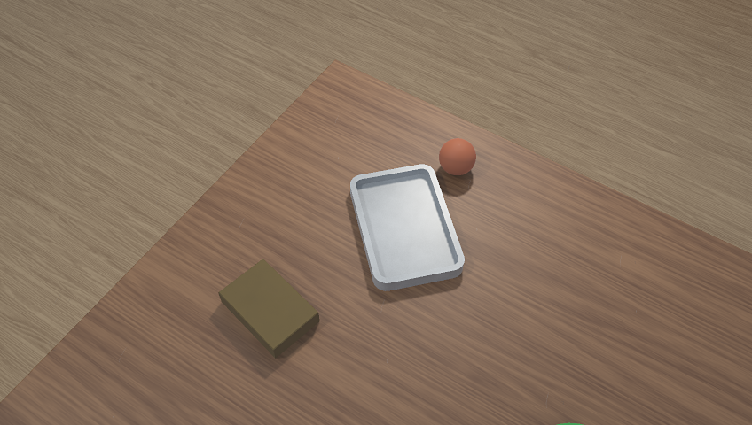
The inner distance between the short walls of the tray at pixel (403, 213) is 0.122 m.
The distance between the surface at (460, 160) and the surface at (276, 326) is 0.258 m.
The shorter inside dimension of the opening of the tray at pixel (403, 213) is 0.079 m.
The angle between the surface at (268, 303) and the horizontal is 0 deg.
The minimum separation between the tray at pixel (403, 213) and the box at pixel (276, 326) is 0.065 m.
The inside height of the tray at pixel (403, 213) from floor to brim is 0.009 m.
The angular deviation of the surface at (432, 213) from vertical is 90 deg.
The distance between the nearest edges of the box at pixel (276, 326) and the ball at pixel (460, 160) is 0.210 m.
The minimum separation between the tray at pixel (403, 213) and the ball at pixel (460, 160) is 0.010 m.
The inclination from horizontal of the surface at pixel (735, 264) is 0 deg.
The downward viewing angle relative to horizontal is 55 deg.
